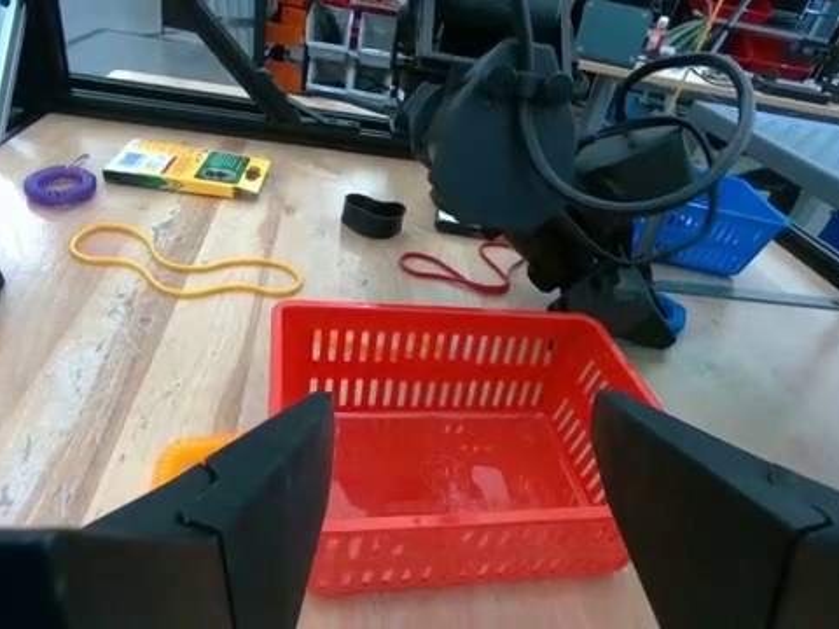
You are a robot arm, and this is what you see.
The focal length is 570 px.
Tell me which way, left or right, the TCP should go for the red basket seen at x=467, y=497. right
How far forward along the approach axis does the red basket seen at x=467, y=497 sit relative to the gripper's fingertips? Roughly is fine. ~105 mm
